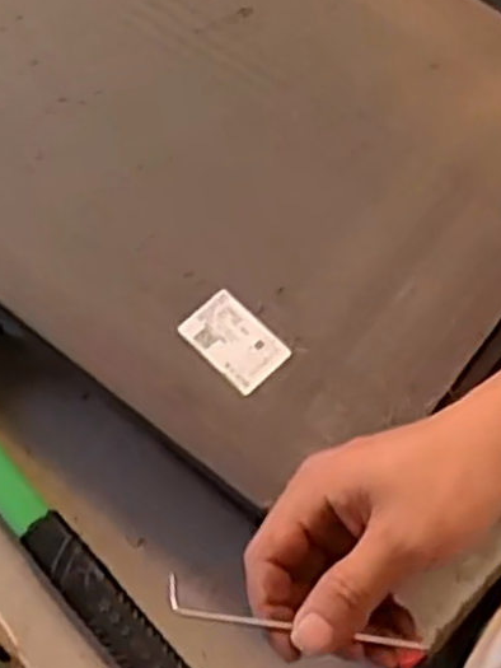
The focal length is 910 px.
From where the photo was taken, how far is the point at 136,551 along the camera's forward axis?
57.8 cm

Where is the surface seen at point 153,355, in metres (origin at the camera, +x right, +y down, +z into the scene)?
(-0.059, 0.013, 0.542)

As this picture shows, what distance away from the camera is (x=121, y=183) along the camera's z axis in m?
0.586

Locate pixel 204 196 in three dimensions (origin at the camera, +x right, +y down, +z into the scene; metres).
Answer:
(-0.030, -0.088, 0.589)

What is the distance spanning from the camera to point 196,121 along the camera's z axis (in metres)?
0.613

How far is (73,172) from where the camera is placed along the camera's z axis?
1.925 feet

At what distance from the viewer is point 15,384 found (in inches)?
24.23

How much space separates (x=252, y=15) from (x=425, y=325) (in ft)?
0.853

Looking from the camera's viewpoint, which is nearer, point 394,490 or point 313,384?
point 394,490

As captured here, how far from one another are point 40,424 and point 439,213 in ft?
0.989

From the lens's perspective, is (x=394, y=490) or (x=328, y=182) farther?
(x=328, y=182)

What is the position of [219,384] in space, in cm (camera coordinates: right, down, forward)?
(-1.9, 3.0, 53.8)

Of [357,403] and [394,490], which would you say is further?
[357,403]

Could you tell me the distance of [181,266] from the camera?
56.5 cm

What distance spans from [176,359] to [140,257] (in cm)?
7.1

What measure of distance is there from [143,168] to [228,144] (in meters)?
0.063

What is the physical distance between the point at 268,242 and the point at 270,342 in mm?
68

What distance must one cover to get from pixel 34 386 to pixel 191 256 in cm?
14.9

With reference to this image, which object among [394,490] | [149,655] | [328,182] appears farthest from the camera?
[328,182]

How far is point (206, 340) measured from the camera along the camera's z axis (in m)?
0.548

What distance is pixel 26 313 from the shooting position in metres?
0.551

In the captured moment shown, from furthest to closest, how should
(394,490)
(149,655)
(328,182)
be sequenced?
(328,182) → (149,655) → (394,490)

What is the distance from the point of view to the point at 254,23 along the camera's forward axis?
0.652 metres
